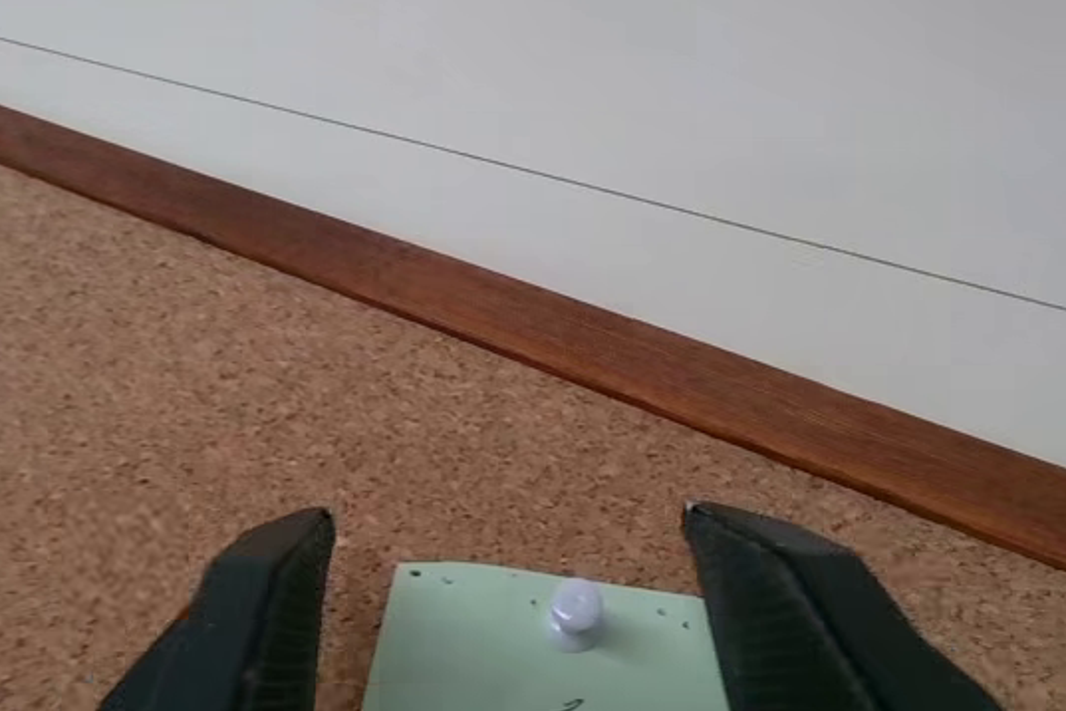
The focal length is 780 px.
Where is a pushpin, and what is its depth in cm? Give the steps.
Location: (576, 600)
Endpoints: (575, 578), (575, 650)
Apparent size = 650 - 578 = 72 px
Real size ≈ 1.0 cm
Distance = focal length * real size / apparent size = 780 * 1.0 / 72 = 10.8 cm
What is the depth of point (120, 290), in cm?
16.3
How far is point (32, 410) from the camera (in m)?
0.144
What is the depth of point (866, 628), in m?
0.070
